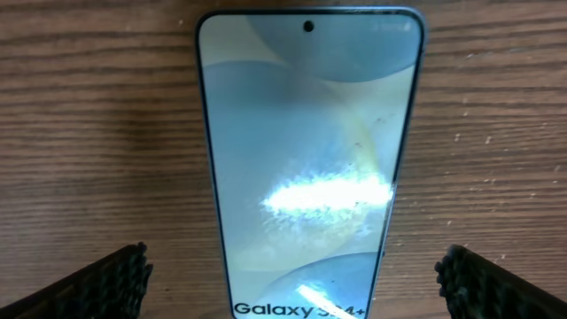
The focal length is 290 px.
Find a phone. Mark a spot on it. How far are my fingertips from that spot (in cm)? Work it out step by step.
Where the fingertips would meet: pixel (281, 262), depth ≈ 9.5 cm
Phone: pixel (307, 70), depth ≈ 9.7 cm
Forward = object depth - fingertip depth = 9.7 - 9.5 = 0.2 cm
Right of the fingertips ≈ 0.9 cm
Down from the fingertips ≈ -6.4 cm
Distance = sqrt(forward^2 + right^2 + down^2) = sqrt(0.2^2 + 0.9^2 + (-6.4)^2) = 6.5 cm
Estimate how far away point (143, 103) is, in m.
0.113
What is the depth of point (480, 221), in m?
0.135
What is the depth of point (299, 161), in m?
0.114
